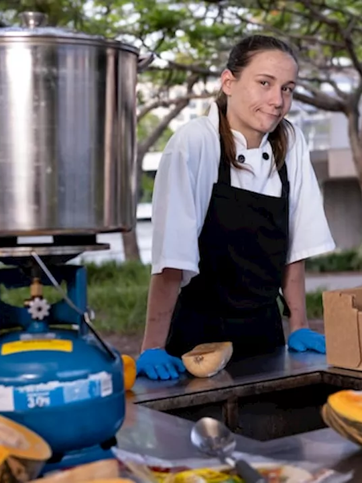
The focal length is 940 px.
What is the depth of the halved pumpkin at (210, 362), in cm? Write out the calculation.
Edges: (181, 358), (233, 350)
True size ≈ 11.9 cm
Size in the image = √((233 - 181)² + (358 - 350)²) = 53 px
Depth = focal length · true size / size in the image = 940 · 11.9 / 53 = 211.1 cm
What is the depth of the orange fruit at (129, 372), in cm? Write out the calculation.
Edges: (126, 354), (129, 390)
True size ≈ 7.6 cm
Size in the image = √((129 - 126)² + (390 - 354)²) = 36 px
Depth = focal length · true size / size in the image = 940 · 7.6 / 36 = 198.4 cm
